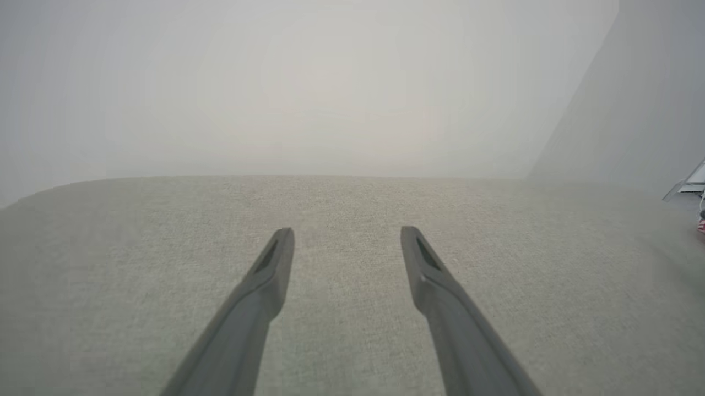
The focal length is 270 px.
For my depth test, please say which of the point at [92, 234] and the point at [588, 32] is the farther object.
point at [588, 32]

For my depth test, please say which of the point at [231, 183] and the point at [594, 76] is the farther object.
point at [594, 76]

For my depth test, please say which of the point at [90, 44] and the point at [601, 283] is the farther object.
point at [90, 44]

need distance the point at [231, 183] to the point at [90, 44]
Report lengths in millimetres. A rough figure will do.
326

